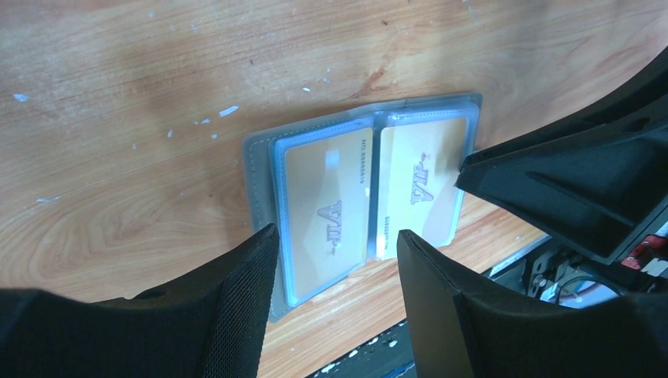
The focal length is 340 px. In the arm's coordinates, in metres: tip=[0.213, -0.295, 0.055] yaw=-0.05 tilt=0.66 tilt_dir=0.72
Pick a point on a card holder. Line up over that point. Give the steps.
Card holder: pixel (321, 161)
Going straight down, the gripper lands at: (317, 213)
Error right in the image ≈ 0.003 m
Error up in the image ≈ 0.026 m
Image right, in the arm's axes = (cos(yaw), sin(yaw)) = (cos(-0.05), sin(-0.05)) = (0.999, -0.050)
Image up, in the arm's axes = (-sin(yaw), cos(yaw)) = (0.050, 0.999)
Move = error right × image right + error up × image up = 0.003 × (0.999, -0.050) + 0.026 × (0.050, 0.999) = (0.004, 0.026) m
Goal = tip + move = (0.213, -0.295) + (0.004, 0.026) = (0.217, -0.269) m
Length of the move = √(0.004² + 0.026²) = 0.026 m
Already lined up (within 0.02 m)? 0.026 ≥ 0.02, so no
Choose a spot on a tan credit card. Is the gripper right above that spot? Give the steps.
Tan credit card: pixel (421, 146)
Going straight down, the gripper lands at: (317, 213)
Error right in the image ≈ 0.067 m
Error up in the image ≈ 0.023 m
Image right, in the arm's axes = (cos(yaw), sin(yaw)) = (cos(-0.05), sin(-0.05)) = (0.999, -0.050)
Image up, in the arm's axes = (-sin(yaw), cos(yaw)) = (0.050, 0.999)
Move = error right × image right + error up × image up = 0.067 × (0.999, -0.050) + 0.023 × (0.050, 0.999) = (0.068, 0.020) m
Goal = tip + move = (0.213, -0.295) + (0.068, 0.020) = (0.281, -0.275) m
Length of the move = √(0.068² + 0.020²) = 0.071 m
Lined up (within 0.02 m)? 0.071 ≥ 0.02, so no
